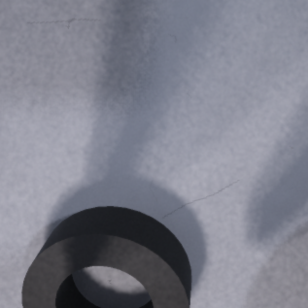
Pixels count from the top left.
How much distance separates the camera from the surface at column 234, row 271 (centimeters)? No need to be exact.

16cm

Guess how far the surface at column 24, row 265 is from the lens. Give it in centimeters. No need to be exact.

17cm

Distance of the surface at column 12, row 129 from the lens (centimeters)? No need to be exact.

15cm

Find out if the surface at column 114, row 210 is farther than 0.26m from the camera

No

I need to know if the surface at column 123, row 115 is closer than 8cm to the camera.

No

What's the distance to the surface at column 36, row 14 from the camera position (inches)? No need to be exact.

5in

